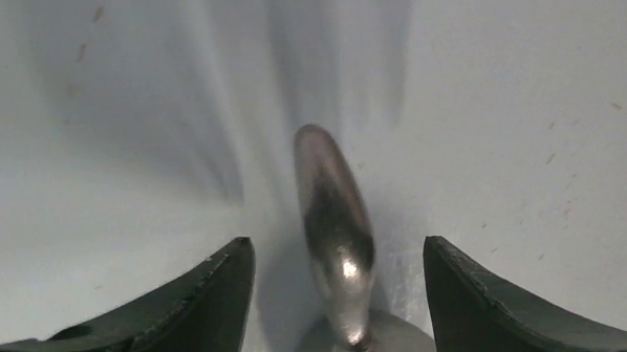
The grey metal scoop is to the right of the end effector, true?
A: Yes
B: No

A

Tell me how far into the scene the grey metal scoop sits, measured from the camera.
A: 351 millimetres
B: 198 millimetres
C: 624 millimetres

B

